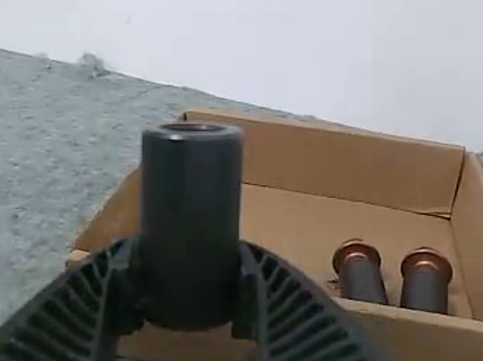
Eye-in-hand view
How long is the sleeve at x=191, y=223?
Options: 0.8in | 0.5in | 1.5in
1.5in

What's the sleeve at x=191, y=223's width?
0.7in

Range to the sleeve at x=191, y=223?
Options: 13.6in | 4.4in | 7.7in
4.4in

